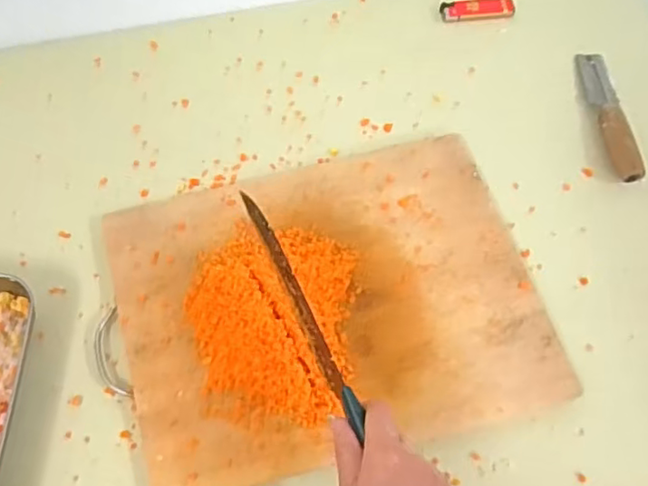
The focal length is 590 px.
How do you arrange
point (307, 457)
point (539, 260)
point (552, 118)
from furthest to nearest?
point (552, 118) > point (539, 260) > point (307, 457)

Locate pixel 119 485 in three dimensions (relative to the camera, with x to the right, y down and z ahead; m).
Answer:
(-0.173, 0.206, 0.476)

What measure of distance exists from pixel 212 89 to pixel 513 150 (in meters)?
0.33

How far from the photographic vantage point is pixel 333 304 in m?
0.54

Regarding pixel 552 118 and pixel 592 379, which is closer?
pixel 592 379

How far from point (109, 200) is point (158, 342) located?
16.2 centimetres

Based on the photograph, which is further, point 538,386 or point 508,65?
point 508,65

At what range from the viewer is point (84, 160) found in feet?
1.93

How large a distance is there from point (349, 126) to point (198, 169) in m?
0.17

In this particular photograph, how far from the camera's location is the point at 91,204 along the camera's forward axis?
1.871 ft

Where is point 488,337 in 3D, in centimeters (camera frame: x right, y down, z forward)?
(14.1, 8.5, 56.0)

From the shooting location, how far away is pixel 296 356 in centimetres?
50.4

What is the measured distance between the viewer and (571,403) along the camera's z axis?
57.0cm

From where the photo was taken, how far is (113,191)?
0.58m

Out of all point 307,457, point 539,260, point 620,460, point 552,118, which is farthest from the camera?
point 552,118

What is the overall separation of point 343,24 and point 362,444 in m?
0.49

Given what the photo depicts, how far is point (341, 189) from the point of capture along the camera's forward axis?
0.60 metres

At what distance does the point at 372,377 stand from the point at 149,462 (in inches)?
7.98

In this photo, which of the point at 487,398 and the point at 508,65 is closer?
the point at 487,398

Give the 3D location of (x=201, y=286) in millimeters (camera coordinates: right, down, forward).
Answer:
(-114, 40, 532)

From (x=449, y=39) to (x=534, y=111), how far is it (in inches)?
4.94

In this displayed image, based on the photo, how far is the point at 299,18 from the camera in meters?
0.70

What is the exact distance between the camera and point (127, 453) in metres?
0.49
